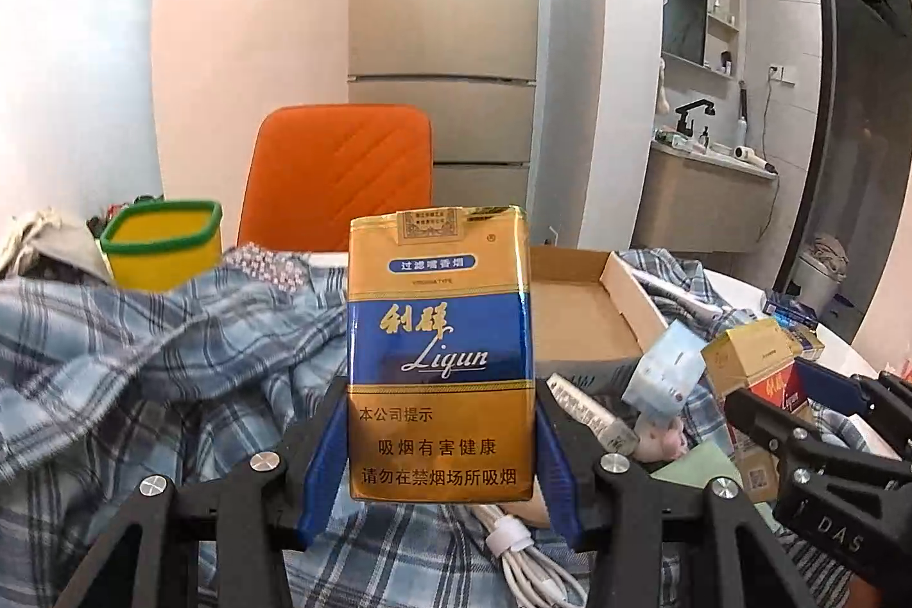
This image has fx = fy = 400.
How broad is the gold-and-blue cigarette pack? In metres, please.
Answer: 0.050 m
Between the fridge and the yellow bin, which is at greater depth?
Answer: The fridge
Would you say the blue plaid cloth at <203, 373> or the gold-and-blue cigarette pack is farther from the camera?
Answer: The blue plaid cloth
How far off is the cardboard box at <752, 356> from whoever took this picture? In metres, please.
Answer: 0.145 m
